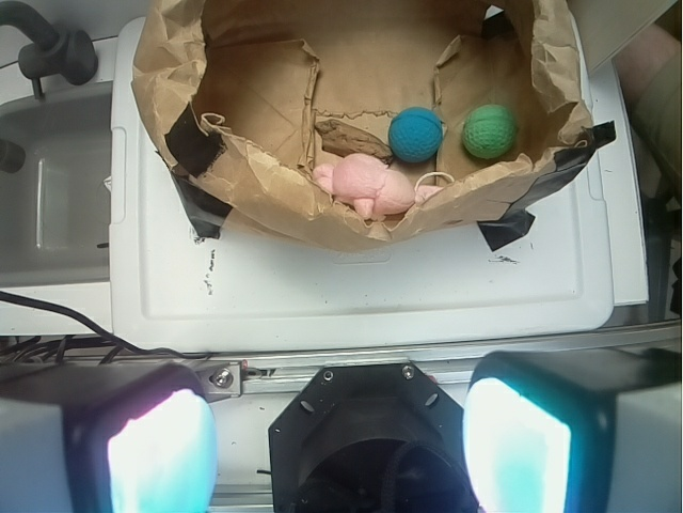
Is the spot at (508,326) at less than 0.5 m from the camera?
yep
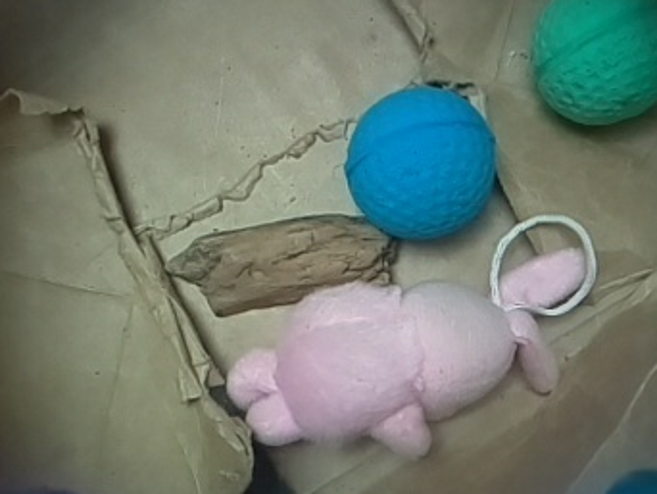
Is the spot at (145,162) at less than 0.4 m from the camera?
yep
